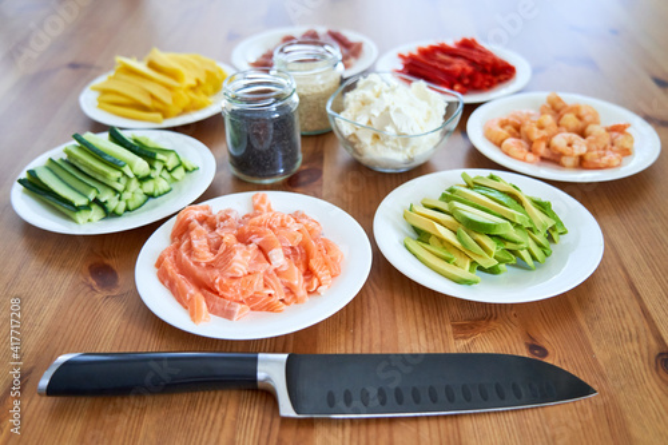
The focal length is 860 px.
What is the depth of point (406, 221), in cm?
63.4
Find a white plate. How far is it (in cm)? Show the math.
Pixel: (261, 320)
Opposite edges: (143, 295), (370, 253)
Span in the image = sqrt((370 - 143)**2 + (295 - 253)**2) = 231 px
Physical span ~ 15.5 cm
Depth = focal length * physical span / span in the image = 860 * 15.5 / 231 = 57.7 cm
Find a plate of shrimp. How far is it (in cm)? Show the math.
Pixel: (564, 136)
Opposite edges: (466, 126), (660, 149)
Span in the image = sqrt((660 - 466)**2 + (149 - 126)**2) = 195 px
Physical span ~ 16.9 cm
Depth = focal length * physical span / span in the image = 860 * 16.9 / 195 = 74.5 cm
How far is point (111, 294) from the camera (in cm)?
60.4
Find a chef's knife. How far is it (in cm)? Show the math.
Pixel: (326, 381)
Opposite edges: (46, 373), (595, 393)
Span in the image = sqrt((595 - 46)**2 + (393 - 373)**2) = 549 px
Physical span ~ 33.2 cm
Depth = focal length * physical span / span in the image = 860 * 33.2 / 549 = 52.0 cm
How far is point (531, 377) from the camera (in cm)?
52.3
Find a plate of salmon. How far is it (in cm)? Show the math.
Pixel: (253, 266)
Opposite edges: (135, 279), (370, 250)
Span in the image = sqrt((370 - 135)**2 + (279 - 250)**2) = 237 px
Physical span ~ 16.0 cm
Depth = focal length * physical span / span in the image = 860 * 16.0 / 237 = 58.1 cm
